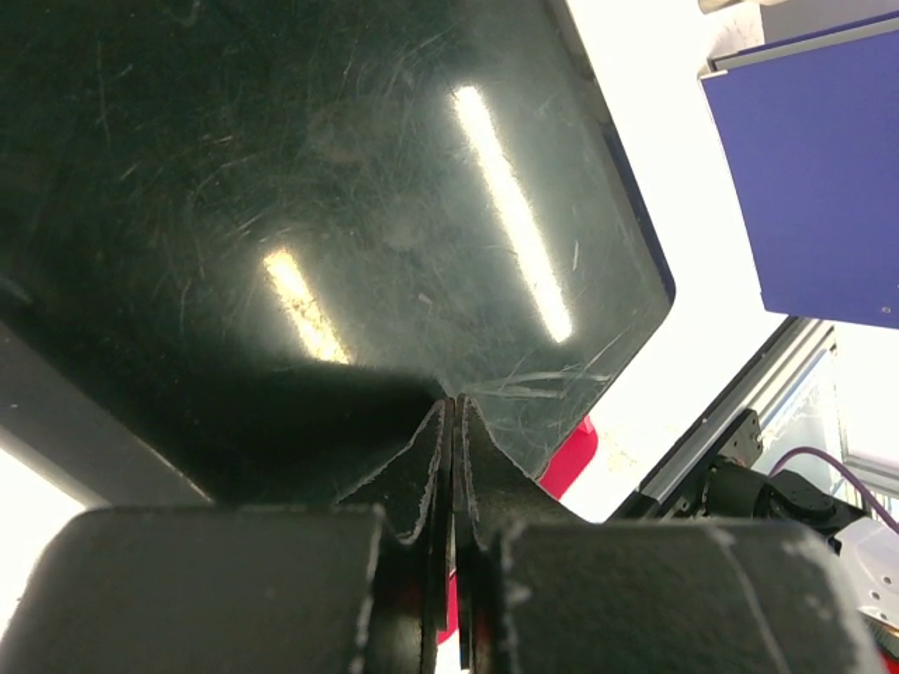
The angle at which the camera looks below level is 55°.
